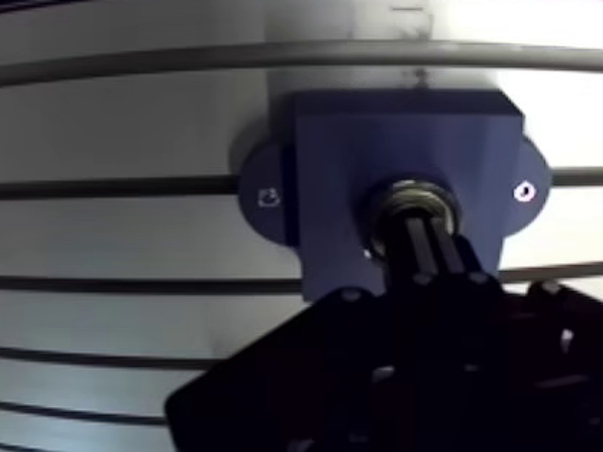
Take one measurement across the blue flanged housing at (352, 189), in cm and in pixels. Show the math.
Physical size ≈ 11.5 cm
Edge pixels: (240, 206), (545, 160)
Size in the image = √((545 − 240)² + (206 − 160)²) = 308 px
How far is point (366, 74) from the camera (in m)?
0.189
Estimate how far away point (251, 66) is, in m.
0.188
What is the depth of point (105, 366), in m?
0.258
